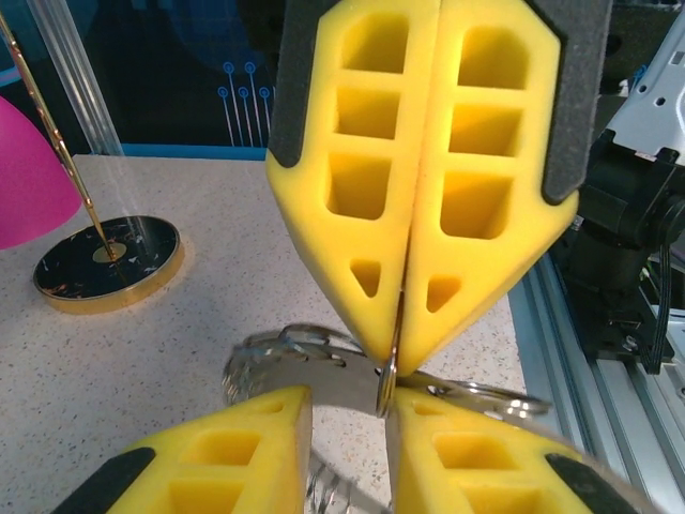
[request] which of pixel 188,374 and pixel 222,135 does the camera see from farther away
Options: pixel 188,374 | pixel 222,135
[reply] pixel 222,135
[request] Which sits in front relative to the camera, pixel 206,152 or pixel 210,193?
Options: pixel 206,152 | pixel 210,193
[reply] pixel 210,193
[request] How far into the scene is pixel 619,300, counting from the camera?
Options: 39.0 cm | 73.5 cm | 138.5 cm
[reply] 39.0 cm
